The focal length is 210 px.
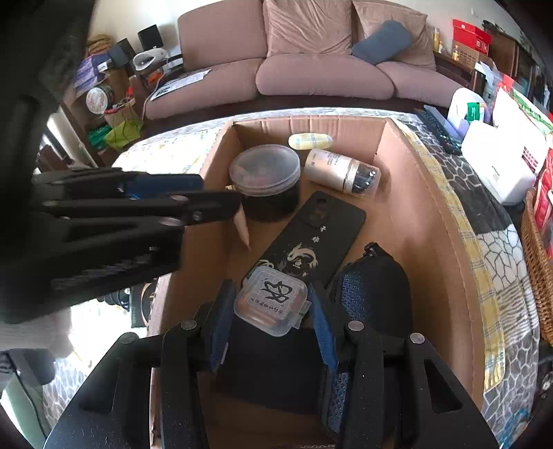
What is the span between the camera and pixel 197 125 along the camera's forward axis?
0.471 m

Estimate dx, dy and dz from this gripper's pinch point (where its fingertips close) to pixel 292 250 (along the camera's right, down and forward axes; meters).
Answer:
(0.021, -0.014, 0.099)

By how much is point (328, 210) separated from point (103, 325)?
13.58 inches

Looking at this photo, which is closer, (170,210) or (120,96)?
(170,210)

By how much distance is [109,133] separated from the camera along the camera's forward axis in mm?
944

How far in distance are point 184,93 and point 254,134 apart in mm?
815

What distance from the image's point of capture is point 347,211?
24.5 cm

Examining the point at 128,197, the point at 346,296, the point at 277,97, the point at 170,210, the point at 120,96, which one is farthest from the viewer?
the point at 120,96

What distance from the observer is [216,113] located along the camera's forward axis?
0.873m

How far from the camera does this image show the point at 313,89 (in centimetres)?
75.0

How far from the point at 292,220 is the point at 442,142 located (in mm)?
393

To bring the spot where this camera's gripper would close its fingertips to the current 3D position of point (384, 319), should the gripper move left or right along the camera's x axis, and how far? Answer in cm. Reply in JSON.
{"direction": "right", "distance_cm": 7.2}

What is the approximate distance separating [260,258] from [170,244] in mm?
168

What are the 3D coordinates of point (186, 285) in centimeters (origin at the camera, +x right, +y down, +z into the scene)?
(-6.6, 4.3, 15.1)

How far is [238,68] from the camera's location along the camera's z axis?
2.736ft

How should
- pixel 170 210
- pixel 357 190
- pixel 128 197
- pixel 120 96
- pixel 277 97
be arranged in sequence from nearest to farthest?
pixel 170 210, pixel 128 197, pixel 357 190, pixel 277 97, pixel 120 96

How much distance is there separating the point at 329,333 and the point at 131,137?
4.666ft

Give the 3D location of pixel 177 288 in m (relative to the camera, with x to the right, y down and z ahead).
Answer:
(-0.068, 0.043, 0.140)

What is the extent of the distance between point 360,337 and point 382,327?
0.216 ft

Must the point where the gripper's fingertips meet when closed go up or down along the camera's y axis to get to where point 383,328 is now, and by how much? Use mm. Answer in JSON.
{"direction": "down", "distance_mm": 27}

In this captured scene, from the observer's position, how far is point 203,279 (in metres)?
0.177

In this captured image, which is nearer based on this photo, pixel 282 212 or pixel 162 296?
pixel 162 296

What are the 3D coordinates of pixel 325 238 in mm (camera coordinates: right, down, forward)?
(59, 10, 230)

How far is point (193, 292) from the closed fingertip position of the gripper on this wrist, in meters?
0.073

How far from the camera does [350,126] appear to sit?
9.71 inches

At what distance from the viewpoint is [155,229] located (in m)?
0.059

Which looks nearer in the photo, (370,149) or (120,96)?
(370,149)
